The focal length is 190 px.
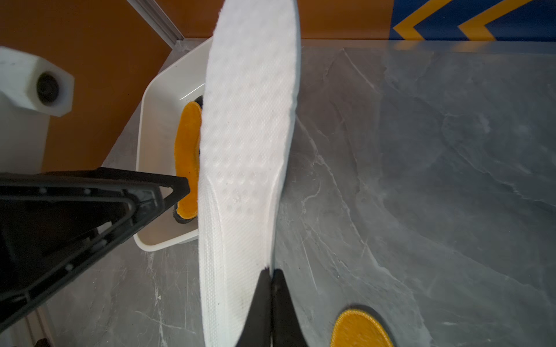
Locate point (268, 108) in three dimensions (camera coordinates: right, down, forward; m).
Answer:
(-0.002, -0.028, 0.095)

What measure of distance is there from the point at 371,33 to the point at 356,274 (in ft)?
1.220

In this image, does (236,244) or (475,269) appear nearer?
(236,244)

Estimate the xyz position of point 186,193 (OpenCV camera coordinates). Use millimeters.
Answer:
(-87, 22, 197)

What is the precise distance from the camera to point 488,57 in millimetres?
256

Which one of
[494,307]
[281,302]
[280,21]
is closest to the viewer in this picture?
[281,302]

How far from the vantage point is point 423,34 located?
312 mm

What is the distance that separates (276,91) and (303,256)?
228 millimetres

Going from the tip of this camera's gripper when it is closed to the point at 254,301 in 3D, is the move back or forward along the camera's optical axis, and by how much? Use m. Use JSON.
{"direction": "back", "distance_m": 0.021}

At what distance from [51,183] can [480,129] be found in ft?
1.264

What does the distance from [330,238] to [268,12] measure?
9.45 inches

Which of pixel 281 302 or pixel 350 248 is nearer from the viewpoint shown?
pixel 281 302

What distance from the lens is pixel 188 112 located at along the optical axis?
1.360 ft

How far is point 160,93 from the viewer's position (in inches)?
17.29

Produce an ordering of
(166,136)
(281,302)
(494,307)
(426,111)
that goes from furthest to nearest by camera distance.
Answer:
(166,136) > (426,111) > (494,307) > (281,302)

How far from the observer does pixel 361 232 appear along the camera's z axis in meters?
0.247

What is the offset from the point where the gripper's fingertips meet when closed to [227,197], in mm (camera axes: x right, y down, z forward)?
(-26, -36, 17)

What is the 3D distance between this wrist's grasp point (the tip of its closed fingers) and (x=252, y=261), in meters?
0.014

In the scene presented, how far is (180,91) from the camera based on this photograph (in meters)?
0.459

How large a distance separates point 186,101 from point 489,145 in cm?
53.5

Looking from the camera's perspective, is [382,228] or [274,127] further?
[382,228]

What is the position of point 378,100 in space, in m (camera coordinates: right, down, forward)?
(0.162, -0.097, 0.295)

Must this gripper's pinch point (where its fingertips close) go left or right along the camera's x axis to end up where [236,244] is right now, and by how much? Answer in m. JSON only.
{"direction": "left", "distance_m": 0.020}

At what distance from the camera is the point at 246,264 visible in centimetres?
10.5

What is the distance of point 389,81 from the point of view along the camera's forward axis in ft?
0.976

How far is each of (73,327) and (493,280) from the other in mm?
666

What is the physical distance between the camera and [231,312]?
109 millimetres
